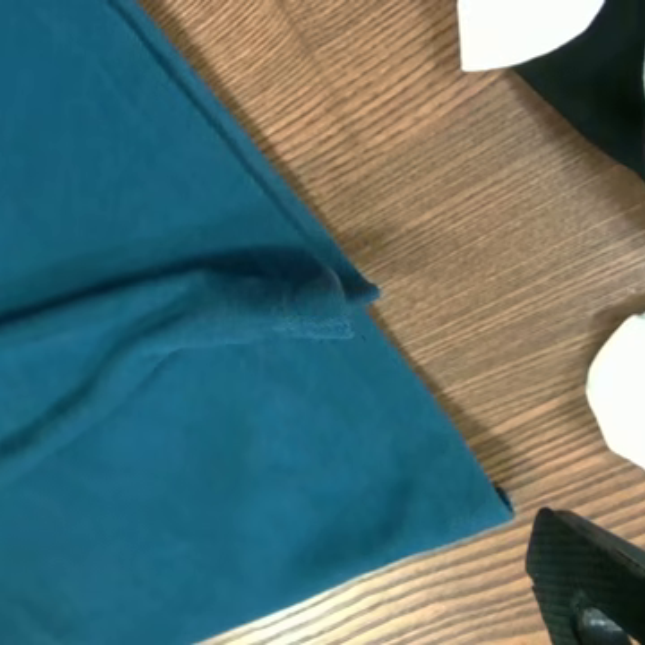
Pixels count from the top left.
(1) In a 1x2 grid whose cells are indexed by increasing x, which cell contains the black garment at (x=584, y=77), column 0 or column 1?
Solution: column 1
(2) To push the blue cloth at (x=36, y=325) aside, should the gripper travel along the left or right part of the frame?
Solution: left
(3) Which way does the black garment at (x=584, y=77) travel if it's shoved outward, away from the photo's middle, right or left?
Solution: right
